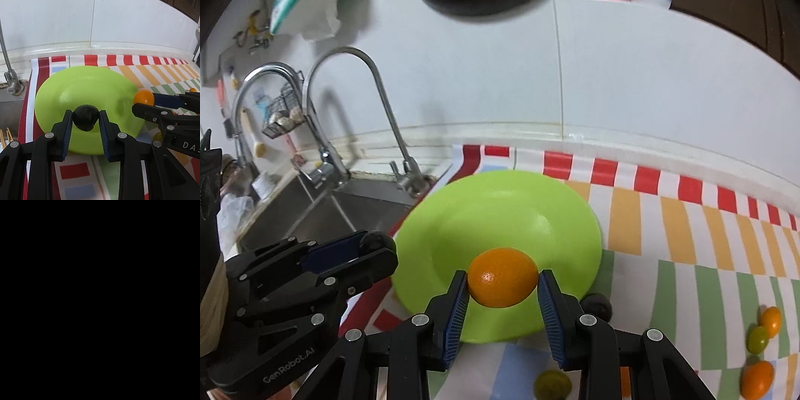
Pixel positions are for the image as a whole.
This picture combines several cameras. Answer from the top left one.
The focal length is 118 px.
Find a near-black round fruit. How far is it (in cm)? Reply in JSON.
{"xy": [86, 119], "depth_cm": 11.3}
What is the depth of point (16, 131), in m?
0.305
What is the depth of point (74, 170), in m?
0.138
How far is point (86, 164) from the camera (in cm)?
14.7
